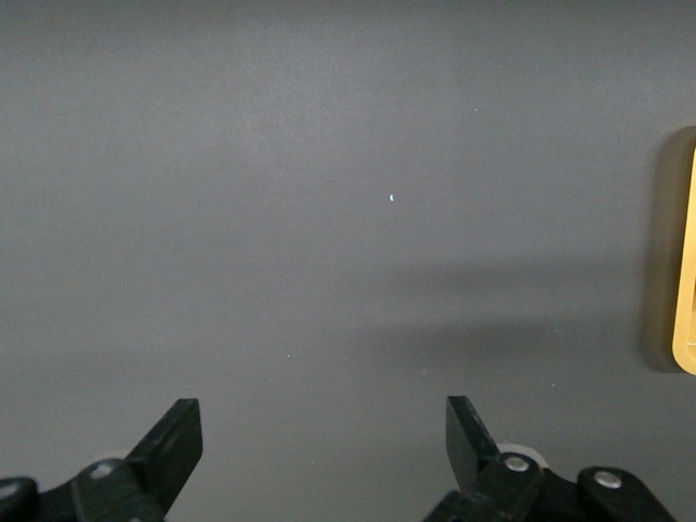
**camera to the spot at [220, 222] distance pls
[mm] Number only.**
471

**Range to the spot at [259, 311]? [mm] Number only.**
489

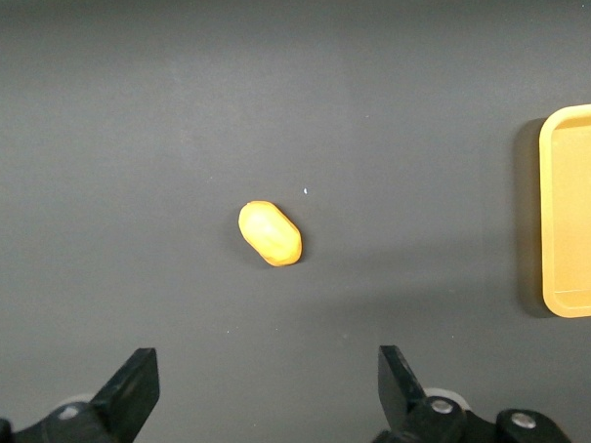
**camera to the spot at [89, 189] distance pls
[mm] Number only.**
494

**Range to the spot at [296, 280]? [mm] Number only.**
506

